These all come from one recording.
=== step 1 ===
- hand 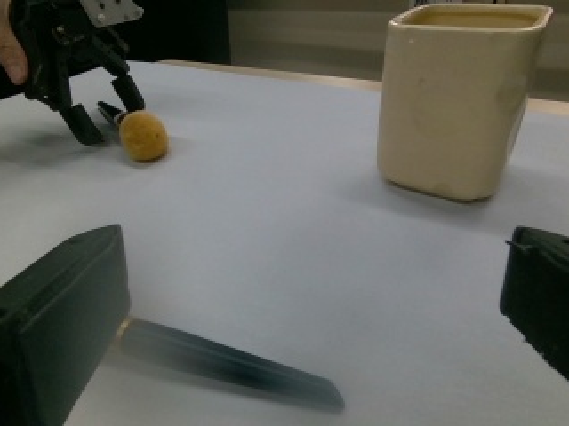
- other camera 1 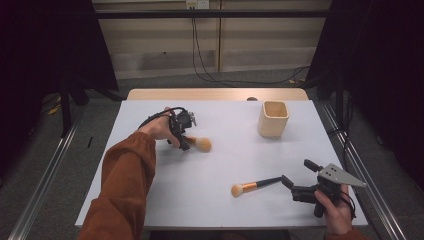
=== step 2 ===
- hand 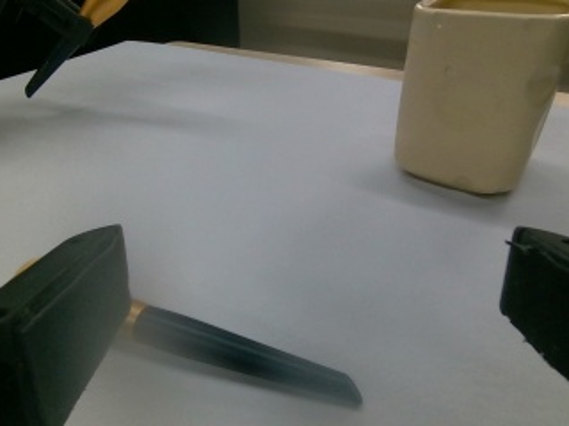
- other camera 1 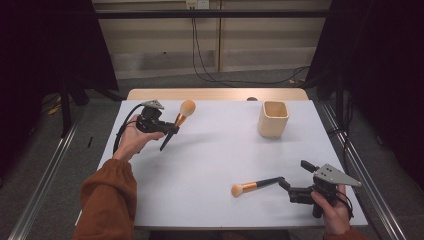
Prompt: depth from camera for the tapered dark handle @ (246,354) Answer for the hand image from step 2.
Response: Roughly 6.3in

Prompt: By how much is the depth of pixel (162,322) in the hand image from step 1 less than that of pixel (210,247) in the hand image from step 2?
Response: 1.2in

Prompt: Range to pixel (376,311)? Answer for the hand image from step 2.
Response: Roughly 7.3in

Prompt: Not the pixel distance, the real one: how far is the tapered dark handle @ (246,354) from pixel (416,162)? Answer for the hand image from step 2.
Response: Roughly 6.9in

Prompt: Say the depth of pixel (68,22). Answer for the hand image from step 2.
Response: Roughly 13.2in

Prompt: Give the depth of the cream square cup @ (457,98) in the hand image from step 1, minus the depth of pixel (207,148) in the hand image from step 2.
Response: -4.1in

